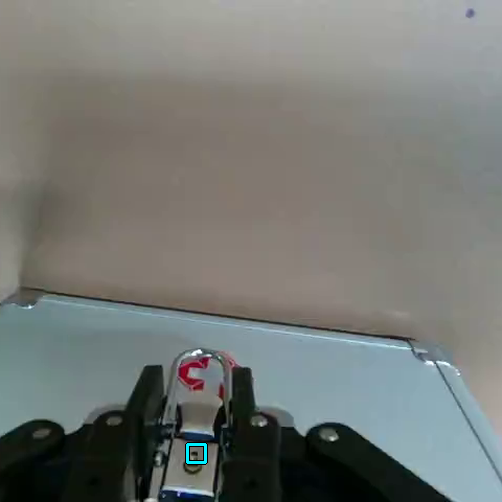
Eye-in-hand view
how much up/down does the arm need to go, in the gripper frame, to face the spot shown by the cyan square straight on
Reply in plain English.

Relative to where the jaws point in the wrist view, the spot shown by the cyan square is 12 millimeters down.

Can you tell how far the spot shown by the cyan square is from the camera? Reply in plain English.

In camera coordinates, the spot shown by the cyan square has a depth of 134 millimeters.

